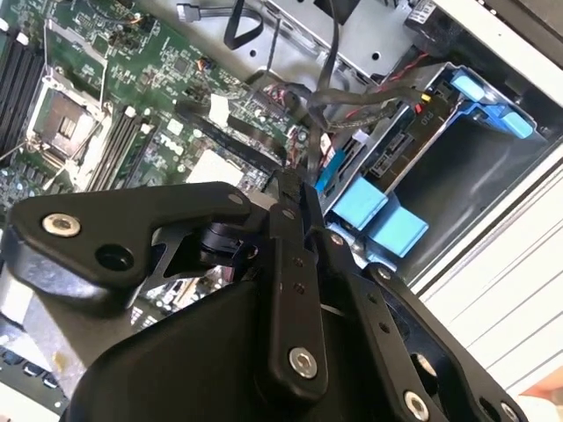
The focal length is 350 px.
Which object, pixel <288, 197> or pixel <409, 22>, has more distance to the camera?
Pixel <409, 22>
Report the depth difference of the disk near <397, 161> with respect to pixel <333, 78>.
-120 mm
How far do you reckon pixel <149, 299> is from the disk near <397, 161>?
343 mm
